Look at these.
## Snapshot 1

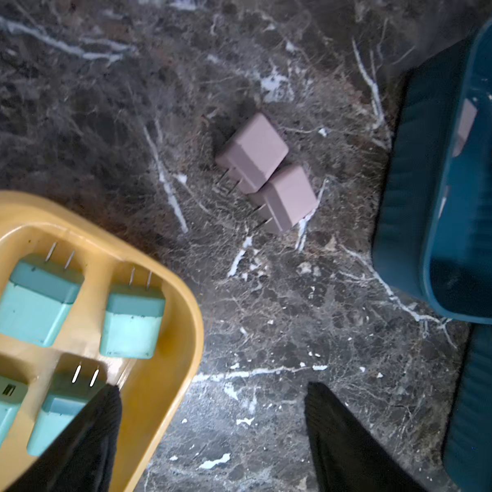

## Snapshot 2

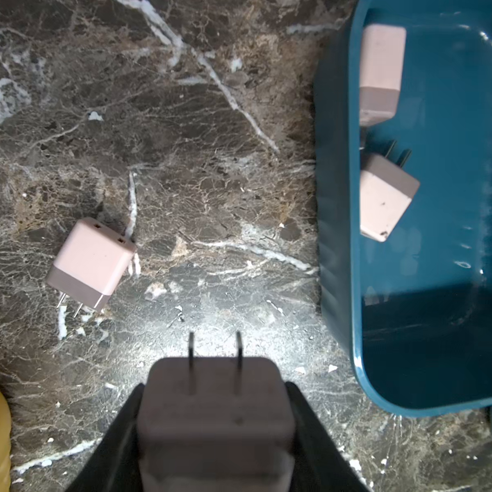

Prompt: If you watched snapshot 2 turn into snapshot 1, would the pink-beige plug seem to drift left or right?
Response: Right

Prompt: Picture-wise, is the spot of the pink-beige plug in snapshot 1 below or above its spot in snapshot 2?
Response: Above

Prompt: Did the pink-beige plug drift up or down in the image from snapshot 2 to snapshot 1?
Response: Up

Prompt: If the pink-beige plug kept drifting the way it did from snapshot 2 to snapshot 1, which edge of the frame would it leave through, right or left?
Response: Right

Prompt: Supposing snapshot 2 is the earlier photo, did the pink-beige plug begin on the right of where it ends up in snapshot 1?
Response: No

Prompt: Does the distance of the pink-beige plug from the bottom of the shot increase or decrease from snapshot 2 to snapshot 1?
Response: Increase

